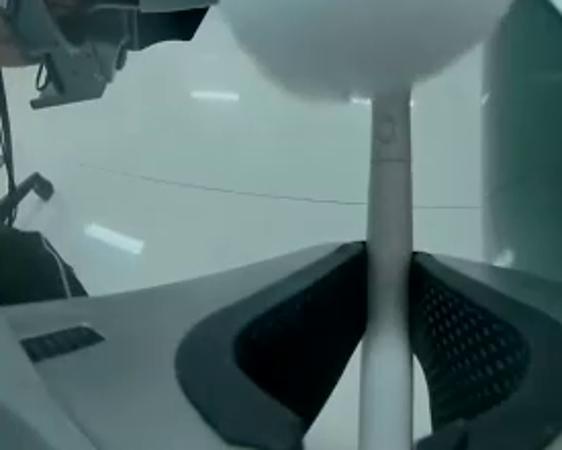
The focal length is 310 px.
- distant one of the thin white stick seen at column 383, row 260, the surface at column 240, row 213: surface at column 240, row 213
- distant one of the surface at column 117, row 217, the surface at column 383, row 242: surface at column 117, row 217
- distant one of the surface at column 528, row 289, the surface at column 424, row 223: surface at column 424, row 223
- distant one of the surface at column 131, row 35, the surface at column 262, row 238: surface at column 262, row 238
